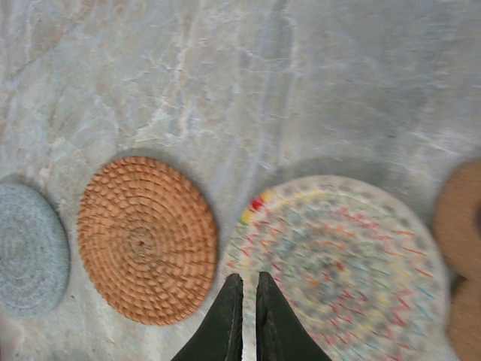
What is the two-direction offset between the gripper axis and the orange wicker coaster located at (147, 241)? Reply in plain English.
The in-plane displacement from the gripper axis to the orange wicker coaster located at (147, 241) amounts to 62 mm left and 40 mm down.
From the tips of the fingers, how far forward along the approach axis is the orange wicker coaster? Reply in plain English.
In the pointing direction, the distance still to close between the jaws and the orange wicker coaster is 75 mm.
